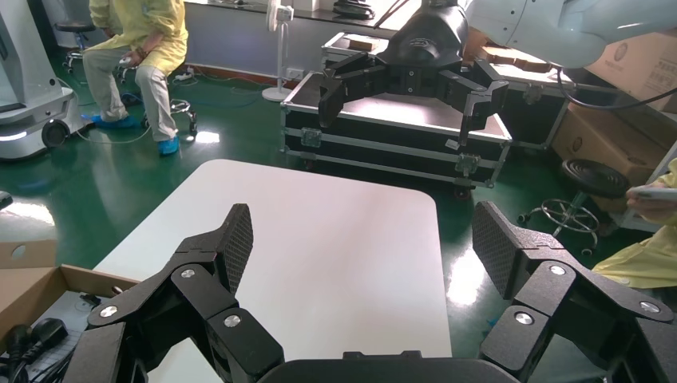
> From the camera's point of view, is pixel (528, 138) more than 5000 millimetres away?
No
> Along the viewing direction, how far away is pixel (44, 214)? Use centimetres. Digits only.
178
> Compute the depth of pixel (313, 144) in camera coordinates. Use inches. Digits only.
82
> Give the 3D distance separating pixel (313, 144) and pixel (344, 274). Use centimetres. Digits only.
160
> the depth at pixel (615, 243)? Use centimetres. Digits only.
196
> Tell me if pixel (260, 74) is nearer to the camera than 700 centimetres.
Yes
